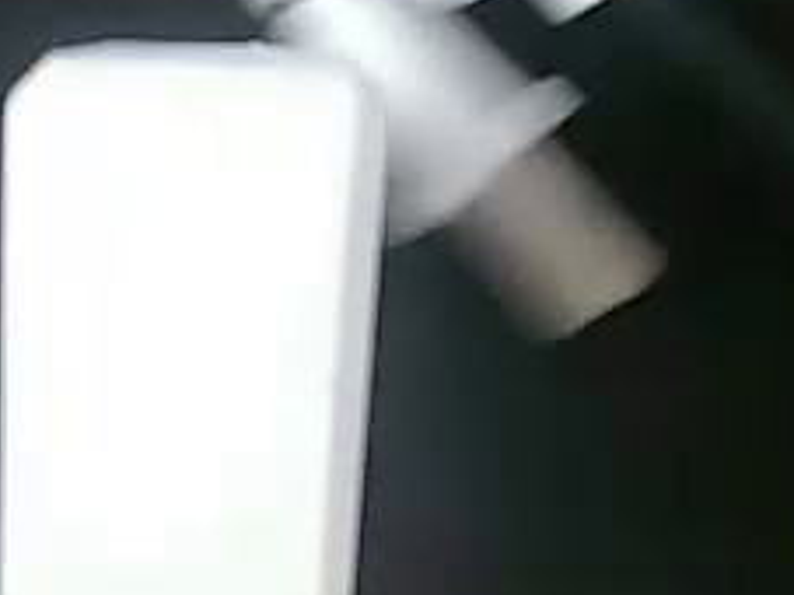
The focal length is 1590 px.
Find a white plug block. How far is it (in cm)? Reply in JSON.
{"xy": [194, 190], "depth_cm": 9.5}
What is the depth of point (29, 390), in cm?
10.0
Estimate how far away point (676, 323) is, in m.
0.16
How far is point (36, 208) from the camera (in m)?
0.10
